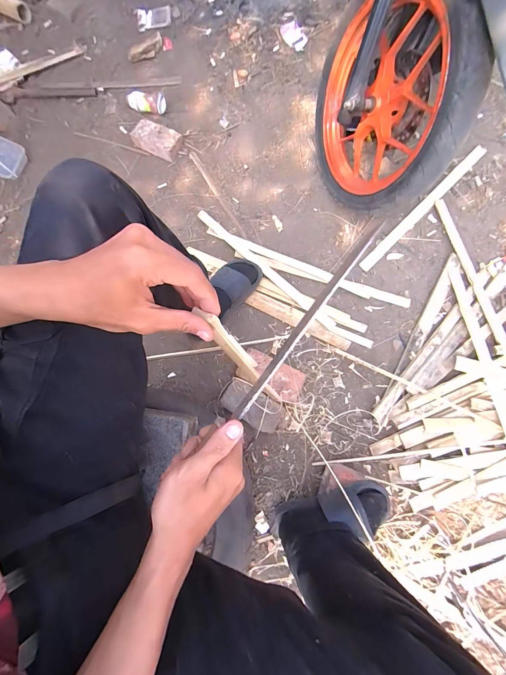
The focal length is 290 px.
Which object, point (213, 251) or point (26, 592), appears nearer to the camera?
point (26, 592)

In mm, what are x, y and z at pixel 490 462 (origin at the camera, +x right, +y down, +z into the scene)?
(573, 301, 696)

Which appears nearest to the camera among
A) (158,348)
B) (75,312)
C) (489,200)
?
(75,312)

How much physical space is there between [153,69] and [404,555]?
1.705 m

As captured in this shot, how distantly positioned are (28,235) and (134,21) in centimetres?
135.2

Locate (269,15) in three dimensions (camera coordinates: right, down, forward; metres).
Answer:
(0.063, -1.190, 1.066)

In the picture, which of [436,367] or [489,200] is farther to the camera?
[489,200]

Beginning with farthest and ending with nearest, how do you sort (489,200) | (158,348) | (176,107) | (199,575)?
1. (176,107)
2. (489,200)
3. (158,348)
4. (199,575)

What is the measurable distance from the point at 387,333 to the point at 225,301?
18.39 inches

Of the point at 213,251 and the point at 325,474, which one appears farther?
the point at 213,251

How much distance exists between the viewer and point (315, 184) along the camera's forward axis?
93.3cm

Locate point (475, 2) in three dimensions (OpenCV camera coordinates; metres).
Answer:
(0.372, -0.560, 0.482)

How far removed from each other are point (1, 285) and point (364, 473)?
0.805 m

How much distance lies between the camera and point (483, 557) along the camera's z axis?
0.679m

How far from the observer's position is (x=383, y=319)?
0.830 meters

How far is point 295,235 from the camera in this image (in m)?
0.902

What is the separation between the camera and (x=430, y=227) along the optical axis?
34.78 inches

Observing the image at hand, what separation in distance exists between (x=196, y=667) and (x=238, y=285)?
699mm

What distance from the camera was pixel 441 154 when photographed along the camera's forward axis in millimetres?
593

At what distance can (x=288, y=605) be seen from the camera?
346mm

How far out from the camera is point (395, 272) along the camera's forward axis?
33.77 inches

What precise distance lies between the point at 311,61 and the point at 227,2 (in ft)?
1.391

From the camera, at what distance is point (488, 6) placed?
45.5cm
